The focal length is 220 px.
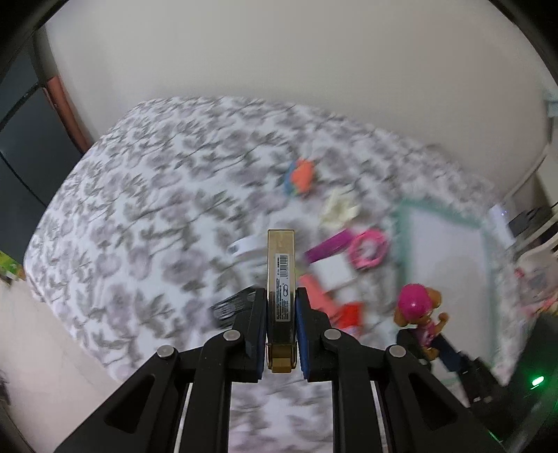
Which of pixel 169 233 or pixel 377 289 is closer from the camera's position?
pixel 377 289

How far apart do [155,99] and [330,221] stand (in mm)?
756

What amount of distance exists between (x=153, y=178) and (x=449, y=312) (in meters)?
0.591

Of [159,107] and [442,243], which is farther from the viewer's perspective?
[159,107]

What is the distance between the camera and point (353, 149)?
403 millimetres

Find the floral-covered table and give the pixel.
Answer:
(139,216)

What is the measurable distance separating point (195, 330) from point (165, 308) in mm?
56

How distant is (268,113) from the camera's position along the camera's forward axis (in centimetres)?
46.3

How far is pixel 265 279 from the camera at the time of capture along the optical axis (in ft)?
0.925

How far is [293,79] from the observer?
447 mm

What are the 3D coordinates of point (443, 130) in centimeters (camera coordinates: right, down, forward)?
(44.6, -29.6, 39.2)

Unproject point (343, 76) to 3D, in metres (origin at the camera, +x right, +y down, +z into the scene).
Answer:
(0.162, -0.404, 0.397)

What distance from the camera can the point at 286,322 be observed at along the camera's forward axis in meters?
0.106

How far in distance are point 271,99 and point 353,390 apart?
25.02 inches

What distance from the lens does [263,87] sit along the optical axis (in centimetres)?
48.8

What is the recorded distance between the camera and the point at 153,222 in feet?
1.052

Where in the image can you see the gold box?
[281, 278]

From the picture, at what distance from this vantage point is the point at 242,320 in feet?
0.294
